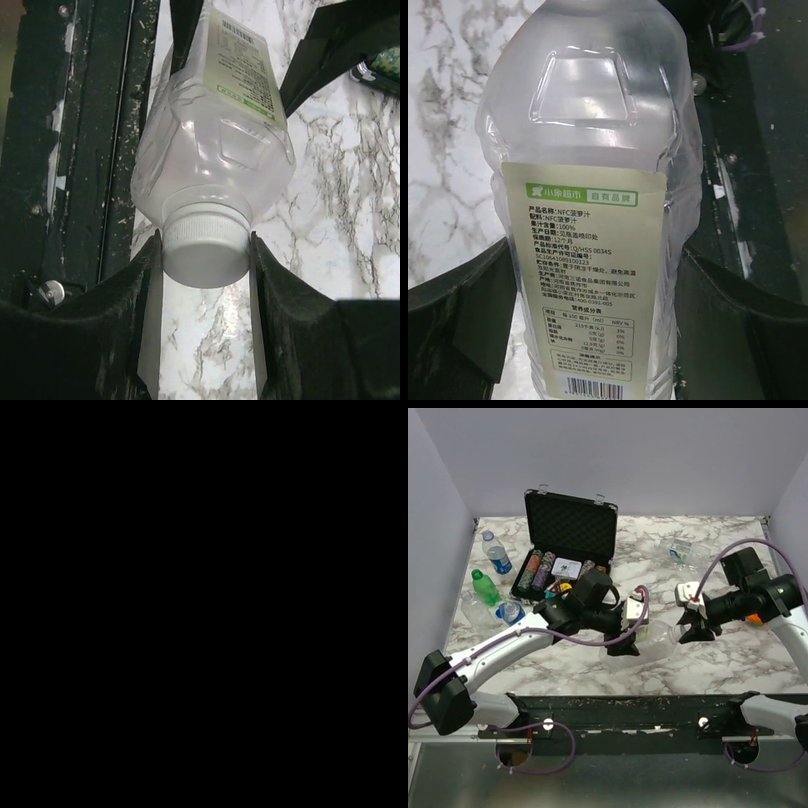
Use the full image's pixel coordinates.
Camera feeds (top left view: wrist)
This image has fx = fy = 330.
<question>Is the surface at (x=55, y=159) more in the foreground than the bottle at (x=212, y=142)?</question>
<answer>no</answer>
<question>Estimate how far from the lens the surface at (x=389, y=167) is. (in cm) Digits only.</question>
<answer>41.1</answer>
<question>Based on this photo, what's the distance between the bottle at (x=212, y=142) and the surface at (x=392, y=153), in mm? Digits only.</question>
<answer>364</answer>
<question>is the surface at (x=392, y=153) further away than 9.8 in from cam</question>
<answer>yes</answer>
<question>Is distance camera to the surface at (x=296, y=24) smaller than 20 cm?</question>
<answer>no</answer>
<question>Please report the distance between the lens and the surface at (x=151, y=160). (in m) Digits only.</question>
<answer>0.155</answer>
